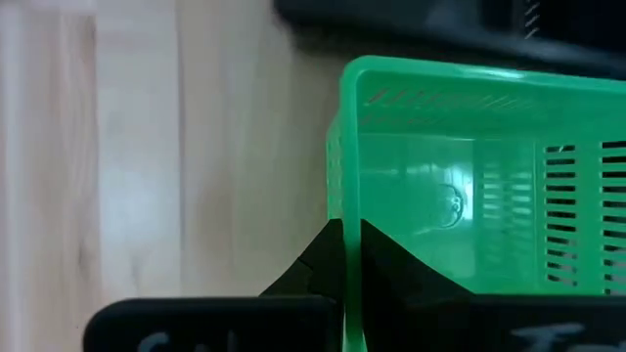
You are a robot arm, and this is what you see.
Q1. Range to the surface at 548,195?
A1. ~17.6 centimeters

Q2. Range to the surface at 442,127?
A2. ~16.5 centimeters

Q3. Range to the surface at 16,55?
A3. ~16.8 centimeters

Q4. Range to the surface at 493,158?
A4. ~18.7 centimeters

Q5. Range to the surface at 532,199?
A5. ~18.2 centimeters

